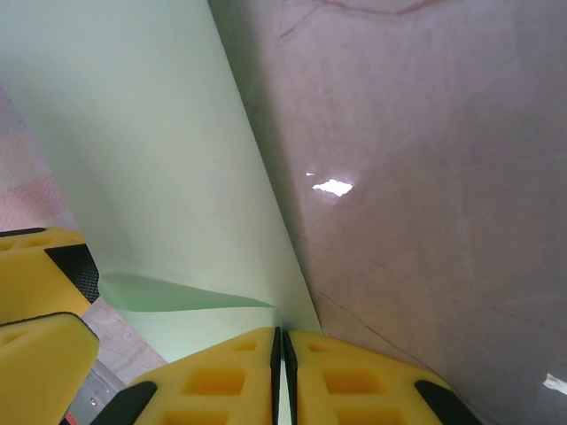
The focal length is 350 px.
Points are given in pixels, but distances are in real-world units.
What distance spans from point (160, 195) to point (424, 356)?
0.075 m

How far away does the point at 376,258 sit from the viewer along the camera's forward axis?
0.063 metres

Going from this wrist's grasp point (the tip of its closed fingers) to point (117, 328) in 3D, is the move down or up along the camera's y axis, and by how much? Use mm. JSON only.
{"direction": "down", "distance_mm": 30}

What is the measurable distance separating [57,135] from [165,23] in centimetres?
8.0

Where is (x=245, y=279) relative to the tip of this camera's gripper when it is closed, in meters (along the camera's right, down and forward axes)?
(-0.010, -0.018, -0.003)

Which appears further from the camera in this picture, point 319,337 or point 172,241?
point 172,241

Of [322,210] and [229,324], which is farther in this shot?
[229,324]

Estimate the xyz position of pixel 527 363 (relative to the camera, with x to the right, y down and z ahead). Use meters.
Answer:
(0.040, 0.024, 0.055)

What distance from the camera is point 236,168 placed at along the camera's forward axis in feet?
0.239

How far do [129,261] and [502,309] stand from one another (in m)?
0.119

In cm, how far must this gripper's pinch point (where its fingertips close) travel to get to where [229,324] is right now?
2.2

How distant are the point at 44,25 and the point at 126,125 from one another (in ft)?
0.118

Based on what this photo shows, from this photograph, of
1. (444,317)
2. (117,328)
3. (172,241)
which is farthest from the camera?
(117,328)

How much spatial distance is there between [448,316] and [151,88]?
0.247 ft

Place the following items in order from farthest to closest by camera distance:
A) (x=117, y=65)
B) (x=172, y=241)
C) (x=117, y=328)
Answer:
(x=117, y=328) > (x=172, y=241) > (x=117, y=65)

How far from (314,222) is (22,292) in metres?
0.124

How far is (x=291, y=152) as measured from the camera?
0.209 ft

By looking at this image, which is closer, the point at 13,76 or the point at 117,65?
the point at 117,65

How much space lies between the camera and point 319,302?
0.079 meters

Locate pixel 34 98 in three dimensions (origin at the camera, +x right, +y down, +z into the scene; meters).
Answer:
(-0.084, -0.040, 0.119)

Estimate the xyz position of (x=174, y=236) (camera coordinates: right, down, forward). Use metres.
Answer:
(-0.031, 0.007, 0.102)

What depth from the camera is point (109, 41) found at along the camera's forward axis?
0.257 ft

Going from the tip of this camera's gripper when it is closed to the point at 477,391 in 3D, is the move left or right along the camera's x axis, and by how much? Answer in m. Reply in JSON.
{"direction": "right", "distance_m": 0.035}

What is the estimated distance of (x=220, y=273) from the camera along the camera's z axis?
96 mm

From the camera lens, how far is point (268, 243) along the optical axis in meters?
0.078

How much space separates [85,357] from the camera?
9.6cm

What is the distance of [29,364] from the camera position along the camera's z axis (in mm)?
83
